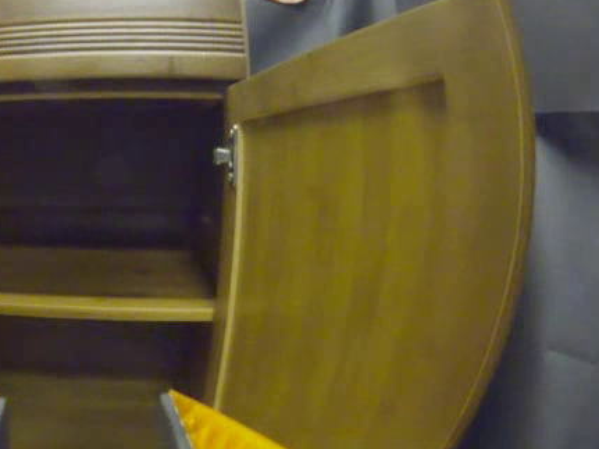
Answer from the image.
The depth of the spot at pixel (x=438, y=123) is 0.16 metres.
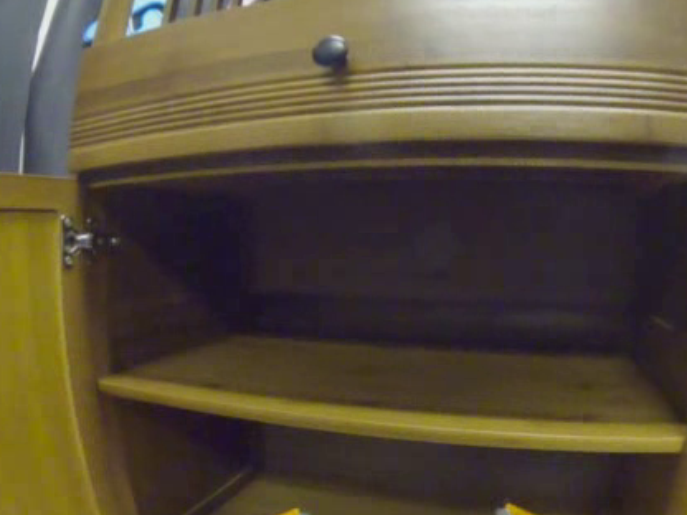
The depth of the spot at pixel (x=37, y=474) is 0.41 metres.
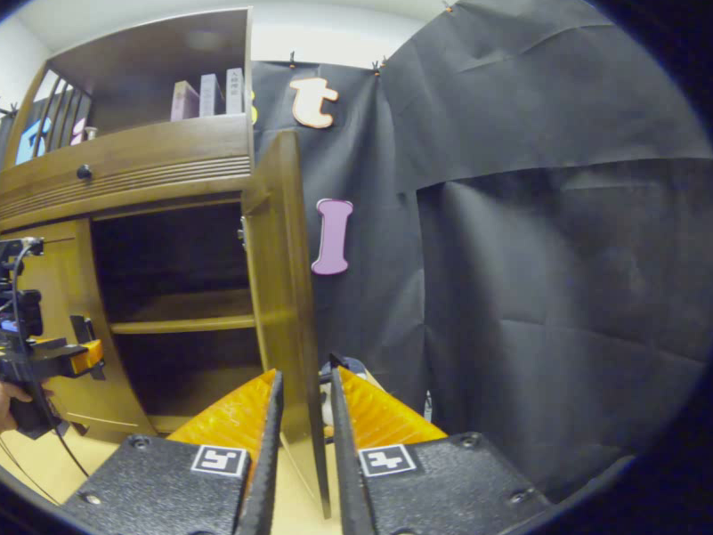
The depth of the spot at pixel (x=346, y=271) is 1.08 metres.
